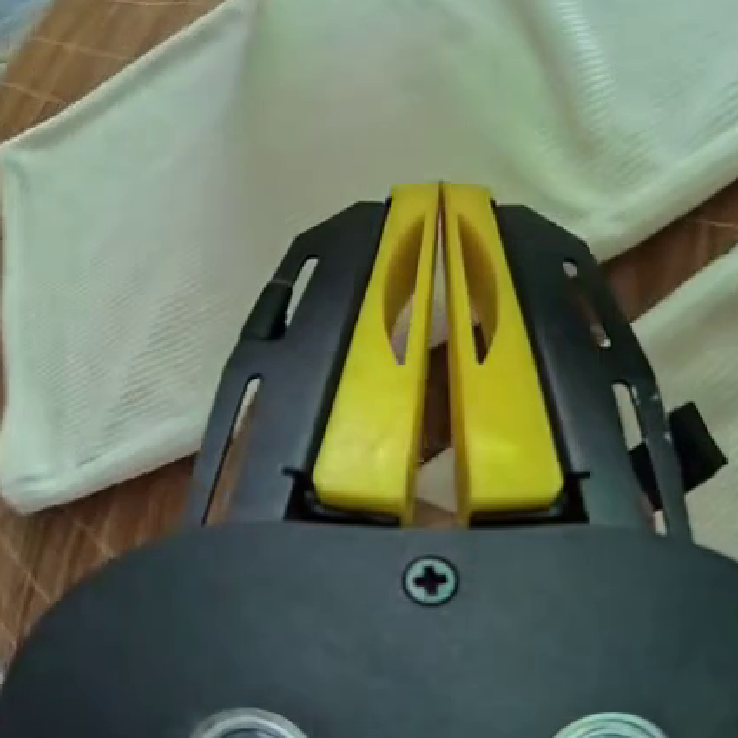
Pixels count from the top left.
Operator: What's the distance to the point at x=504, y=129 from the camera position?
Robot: 0.181 meters.
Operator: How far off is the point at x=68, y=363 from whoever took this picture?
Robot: 0.269 meters.
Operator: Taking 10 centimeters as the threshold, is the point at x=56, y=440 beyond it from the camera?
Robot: Yes.
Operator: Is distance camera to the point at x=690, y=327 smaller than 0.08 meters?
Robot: No.
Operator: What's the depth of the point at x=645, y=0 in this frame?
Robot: 0.156 meters.
